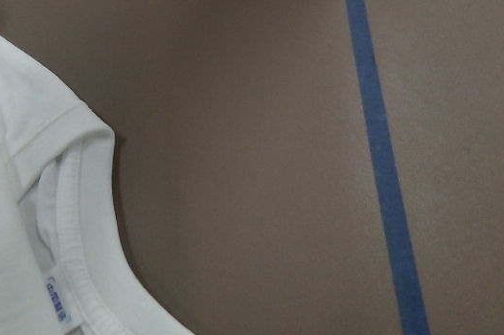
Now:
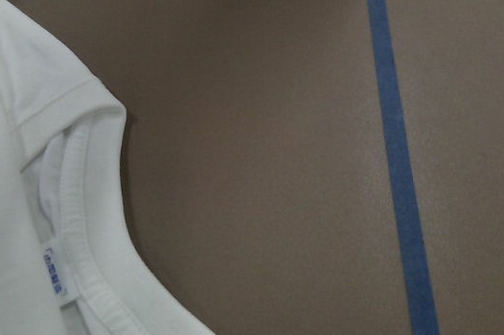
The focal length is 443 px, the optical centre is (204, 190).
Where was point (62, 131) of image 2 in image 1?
[54, 159]
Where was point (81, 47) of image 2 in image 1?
[67, 71]
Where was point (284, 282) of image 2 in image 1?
[277, 294]
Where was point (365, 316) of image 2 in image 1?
[357, 321]
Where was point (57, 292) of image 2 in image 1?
[62, 319]
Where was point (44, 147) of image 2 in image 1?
[38, 177]
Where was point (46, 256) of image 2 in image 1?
[49, 285]
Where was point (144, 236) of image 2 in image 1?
[140, 258]
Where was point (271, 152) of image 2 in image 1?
[258, 163]
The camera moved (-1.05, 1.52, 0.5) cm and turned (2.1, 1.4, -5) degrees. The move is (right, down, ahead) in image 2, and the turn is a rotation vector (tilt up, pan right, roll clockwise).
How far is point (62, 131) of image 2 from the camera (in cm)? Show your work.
Same point in image 1: (54, 159)
Lens distortion: small
Without the rotation = (54, 159) rotated by (-2.1, -1.4, 5) degrees = (45, 162)
Shift in y = 162 − 131 = 31 px
Pixels from centre = 162 − 190 = -28 px
Depth = (focal length × move down − pixels from centre × move ahead) ÷ shift = (443 × 1.52 − (-28) × 0.5) ÷ 31 = (673.36 − (-14)) ÷ 31 = 687.36 ÷ 31 = 22.2 cm
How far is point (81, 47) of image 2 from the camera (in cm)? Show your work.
Same point in image 1: (67, 71)
Lens distortion: small
Without the rotation = (67, 71) rotated by (-2.1, -1.4, 5) degrees = (67, 76)
Shift in y = 76 − 47 = 29 px
Pixels from centre = 76 − 190 = -114 px
Depth = (focal length × move down − pixels from centre × move ahead) ÷ shift = (443 × 1.52 − (-114) × 0.5) ÷ 29 = (673.36 − (-57)) ÷ 29 = 730.36 ÷ 29 = 25.2 cm
